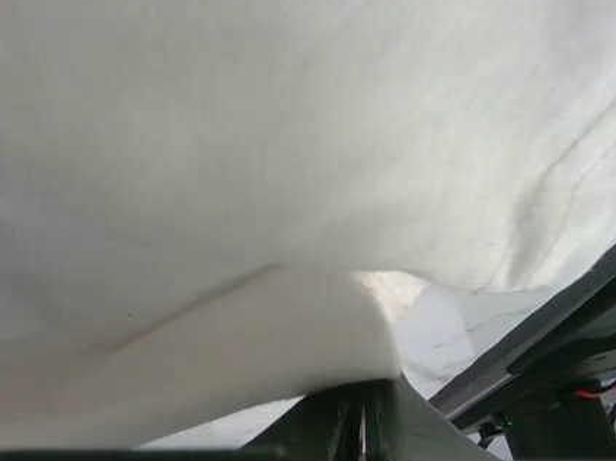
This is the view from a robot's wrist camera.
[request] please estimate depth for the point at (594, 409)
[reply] 30.5 centimetres.
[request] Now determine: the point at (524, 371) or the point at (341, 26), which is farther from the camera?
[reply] The point at (524, 371).
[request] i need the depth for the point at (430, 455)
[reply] 7.1 centimetres.
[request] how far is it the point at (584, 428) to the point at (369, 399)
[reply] 25.7 centimetres.
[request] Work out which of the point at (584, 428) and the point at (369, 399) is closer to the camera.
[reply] The point at (369, 399).
